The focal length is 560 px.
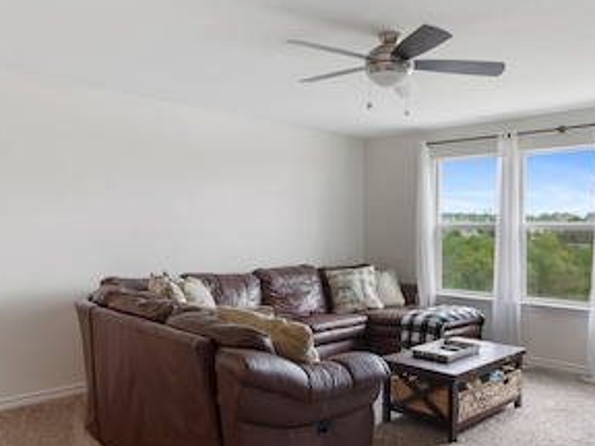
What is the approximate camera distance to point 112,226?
448 cm

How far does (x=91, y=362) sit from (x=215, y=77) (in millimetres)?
2049

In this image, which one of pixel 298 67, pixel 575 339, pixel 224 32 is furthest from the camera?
pixel 575 339

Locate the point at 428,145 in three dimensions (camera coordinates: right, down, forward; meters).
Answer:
(1.41, -0.81, 5.83)

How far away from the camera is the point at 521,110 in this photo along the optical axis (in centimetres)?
486

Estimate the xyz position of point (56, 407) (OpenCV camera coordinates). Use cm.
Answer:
(-162, 127, 394)

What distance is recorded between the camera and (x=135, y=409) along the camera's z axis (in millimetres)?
2950

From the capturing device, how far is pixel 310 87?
4.19 meters

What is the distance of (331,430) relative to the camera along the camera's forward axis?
2.65 meters

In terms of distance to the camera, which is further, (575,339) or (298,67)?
(575,339)

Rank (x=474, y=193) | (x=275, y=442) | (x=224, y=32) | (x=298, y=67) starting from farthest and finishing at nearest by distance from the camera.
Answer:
(x=474, y=193)
(x=298, y=67)
(x=224, y=32)
(x=275, y=442)

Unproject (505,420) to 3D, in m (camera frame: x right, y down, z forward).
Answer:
(1.39, 1.31, 3.59)

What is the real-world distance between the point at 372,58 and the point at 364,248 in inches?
153

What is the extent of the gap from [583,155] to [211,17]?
11.9 ft

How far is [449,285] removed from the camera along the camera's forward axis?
5838 mm

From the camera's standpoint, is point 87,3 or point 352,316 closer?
point 87,3

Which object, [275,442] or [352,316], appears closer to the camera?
[275,442]

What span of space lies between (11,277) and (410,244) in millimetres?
3817

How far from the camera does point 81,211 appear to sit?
431 centimetres

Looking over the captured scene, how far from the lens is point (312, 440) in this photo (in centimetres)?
258

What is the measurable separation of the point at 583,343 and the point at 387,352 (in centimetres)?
171

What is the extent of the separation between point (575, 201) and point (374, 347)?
2.24 meters

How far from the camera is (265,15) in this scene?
9.29ft
